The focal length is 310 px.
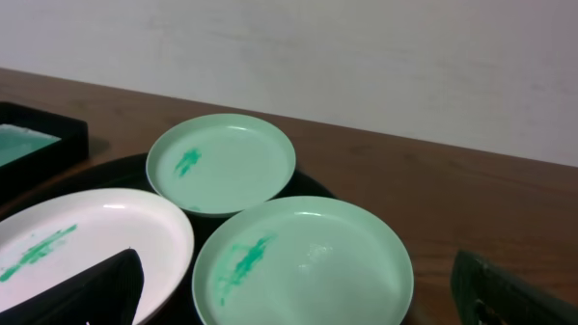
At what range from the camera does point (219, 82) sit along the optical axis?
0.616 m

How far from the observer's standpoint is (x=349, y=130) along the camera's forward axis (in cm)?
59.3

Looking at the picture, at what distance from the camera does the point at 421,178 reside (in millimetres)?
469

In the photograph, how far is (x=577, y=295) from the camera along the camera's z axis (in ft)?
1.003

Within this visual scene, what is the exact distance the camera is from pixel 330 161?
1.611 feet

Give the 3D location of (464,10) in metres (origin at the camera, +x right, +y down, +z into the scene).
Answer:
(0.269, -0.234, 0.473)

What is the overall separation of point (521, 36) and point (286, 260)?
1.623 ft

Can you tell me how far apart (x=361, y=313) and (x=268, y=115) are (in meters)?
0.440

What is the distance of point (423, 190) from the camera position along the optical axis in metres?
0.443

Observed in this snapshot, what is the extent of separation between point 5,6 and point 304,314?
0.822m

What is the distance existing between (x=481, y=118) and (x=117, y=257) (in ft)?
2.002

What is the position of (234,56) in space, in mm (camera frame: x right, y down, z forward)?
(-100, -197, 582)

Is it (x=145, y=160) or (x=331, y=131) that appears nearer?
(x=145, y=160)

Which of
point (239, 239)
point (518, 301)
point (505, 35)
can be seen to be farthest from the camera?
point (505, 35)

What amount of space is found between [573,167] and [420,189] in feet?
1.098

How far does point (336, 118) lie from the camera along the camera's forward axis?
0.603 m

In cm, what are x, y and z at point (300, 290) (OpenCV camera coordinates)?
(1.0, 11.1, 27.1)

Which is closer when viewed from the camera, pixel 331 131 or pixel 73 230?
pixel 73 230

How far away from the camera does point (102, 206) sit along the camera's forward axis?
1.082ft

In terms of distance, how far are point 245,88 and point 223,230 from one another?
0.372m

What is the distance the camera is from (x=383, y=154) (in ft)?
1.725

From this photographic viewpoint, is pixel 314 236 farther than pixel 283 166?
No

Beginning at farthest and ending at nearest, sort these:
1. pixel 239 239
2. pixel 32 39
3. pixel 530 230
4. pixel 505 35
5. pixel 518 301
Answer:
1. pixel 32 39
2. pixel 505 35
3. pixel 530 230
4. pixel 239 239
5. pixel 518 301
